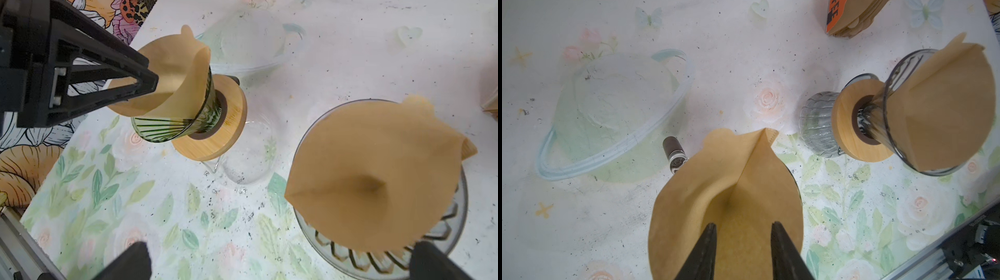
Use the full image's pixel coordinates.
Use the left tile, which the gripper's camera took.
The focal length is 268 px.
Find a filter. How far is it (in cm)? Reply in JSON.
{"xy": [373, 177], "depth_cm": 22.6}
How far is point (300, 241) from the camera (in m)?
0.340
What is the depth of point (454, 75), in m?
0.353
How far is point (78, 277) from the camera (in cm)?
43.6
